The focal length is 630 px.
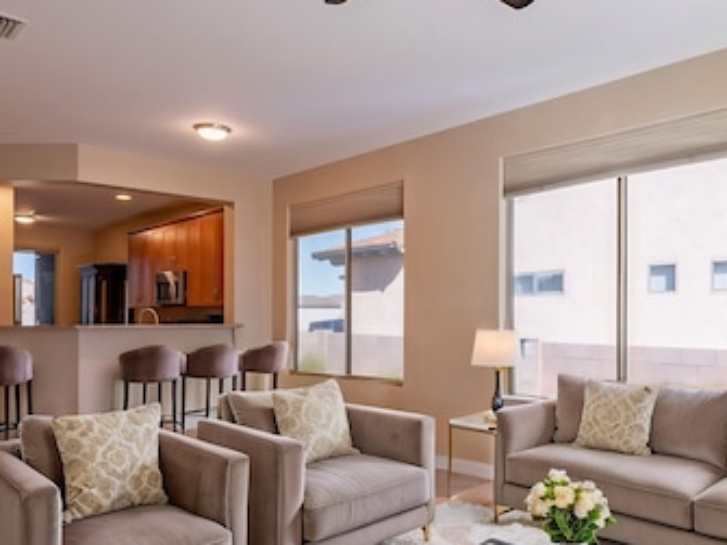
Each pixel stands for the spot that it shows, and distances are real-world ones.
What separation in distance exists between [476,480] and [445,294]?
140cm

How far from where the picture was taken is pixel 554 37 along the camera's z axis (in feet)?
11.0

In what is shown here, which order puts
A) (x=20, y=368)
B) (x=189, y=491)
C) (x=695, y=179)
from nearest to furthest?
1. (x=189, y=491)
2. (x=695, y=179)
3. (x=20, y=368)

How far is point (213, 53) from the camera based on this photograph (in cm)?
369

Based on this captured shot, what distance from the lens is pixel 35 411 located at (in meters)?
5.76

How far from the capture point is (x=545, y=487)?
5.81 ft

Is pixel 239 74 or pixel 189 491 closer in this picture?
pixel 189 491

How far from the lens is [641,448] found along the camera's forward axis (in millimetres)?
3138

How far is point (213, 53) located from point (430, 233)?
2063 millimetres

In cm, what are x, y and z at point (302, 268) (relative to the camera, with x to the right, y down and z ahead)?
(-60, -2, 656)

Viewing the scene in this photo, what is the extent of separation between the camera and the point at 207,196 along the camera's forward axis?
21.0 ft

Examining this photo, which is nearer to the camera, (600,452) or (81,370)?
(600,452)

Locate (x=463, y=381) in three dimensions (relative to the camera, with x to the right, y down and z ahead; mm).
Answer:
(763, 825, 4615)

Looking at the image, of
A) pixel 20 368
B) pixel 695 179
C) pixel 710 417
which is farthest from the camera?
pixel 20 368

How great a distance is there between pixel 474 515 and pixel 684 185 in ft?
7.66

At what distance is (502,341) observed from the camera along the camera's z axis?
3859 millimetres

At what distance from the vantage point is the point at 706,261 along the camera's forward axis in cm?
354

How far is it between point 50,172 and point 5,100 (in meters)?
1.11

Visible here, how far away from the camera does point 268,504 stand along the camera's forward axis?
2574mm

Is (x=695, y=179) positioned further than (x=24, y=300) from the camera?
No

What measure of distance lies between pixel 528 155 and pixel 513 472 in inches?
86.7

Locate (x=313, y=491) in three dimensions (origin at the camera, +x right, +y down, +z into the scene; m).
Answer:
(-0.21, 0.95, 2.67)

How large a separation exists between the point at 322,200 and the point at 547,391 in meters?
2.92
